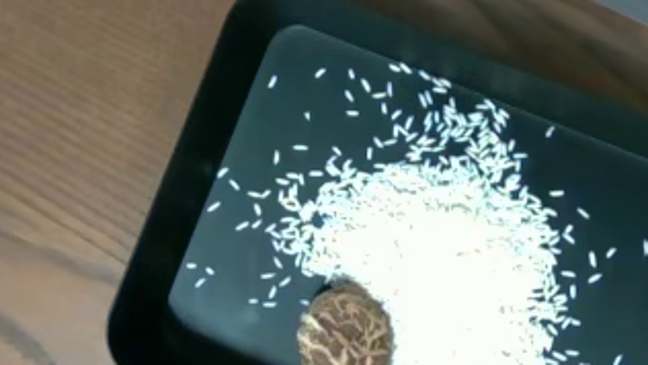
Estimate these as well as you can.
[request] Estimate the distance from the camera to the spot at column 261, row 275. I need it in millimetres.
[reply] 323 mm
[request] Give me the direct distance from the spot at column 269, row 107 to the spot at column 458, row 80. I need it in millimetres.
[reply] 91 mm
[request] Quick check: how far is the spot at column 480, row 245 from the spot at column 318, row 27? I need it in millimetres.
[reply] 128 mm
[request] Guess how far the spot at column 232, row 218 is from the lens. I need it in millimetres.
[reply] 326 mm
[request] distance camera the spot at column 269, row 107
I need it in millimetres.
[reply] 324 mm
